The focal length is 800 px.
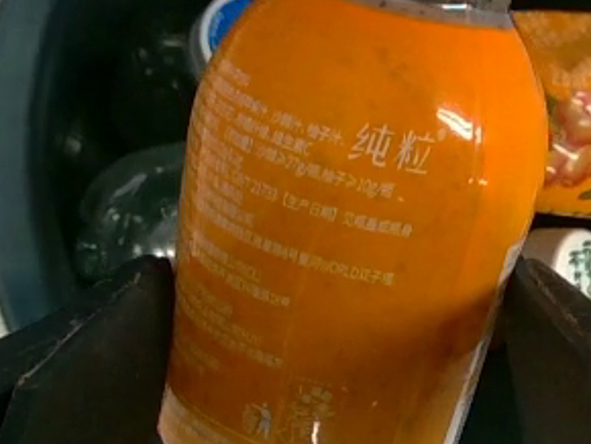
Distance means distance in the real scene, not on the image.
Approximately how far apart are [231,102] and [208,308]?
0.108ft

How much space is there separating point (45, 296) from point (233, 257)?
0.235ft

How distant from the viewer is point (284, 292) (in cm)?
11.8

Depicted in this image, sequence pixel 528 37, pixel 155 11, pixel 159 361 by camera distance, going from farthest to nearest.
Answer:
pixel 155 11 > pixel 528 37 > pixel 159 361

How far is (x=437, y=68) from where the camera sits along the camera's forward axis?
0.109 m

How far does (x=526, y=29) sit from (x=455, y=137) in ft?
0.362

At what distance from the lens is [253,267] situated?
119 mm

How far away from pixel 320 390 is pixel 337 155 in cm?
3.7

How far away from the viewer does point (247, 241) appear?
0.118 metres

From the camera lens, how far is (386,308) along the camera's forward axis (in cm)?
11.7

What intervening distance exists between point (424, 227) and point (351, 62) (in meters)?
0.025

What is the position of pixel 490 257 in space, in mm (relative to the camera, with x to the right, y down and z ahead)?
(30, 5, 120)

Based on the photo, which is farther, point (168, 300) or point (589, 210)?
point (589, 210)

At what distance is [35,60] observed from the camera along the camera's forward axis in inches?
6.78

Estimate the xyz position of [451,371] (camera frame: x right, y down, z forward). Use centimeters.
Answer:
(2.5, 2.4, 12.9)

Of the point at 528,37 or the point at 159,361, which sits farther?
the point at 528,37

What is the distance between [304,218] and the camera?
113 mm

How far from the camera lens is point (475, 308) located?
12.5 cm

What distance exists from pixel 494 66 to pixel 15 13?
0.105 metres

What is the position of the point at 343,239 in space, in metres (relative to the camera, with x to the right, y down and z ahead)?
(0.007, 0.002, 0.112)

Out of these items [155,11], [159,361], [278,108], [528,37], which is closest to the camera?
[278,108]

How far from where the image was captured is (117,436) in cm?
11.9

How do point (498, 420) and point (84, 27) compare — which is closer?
point (84, 27)
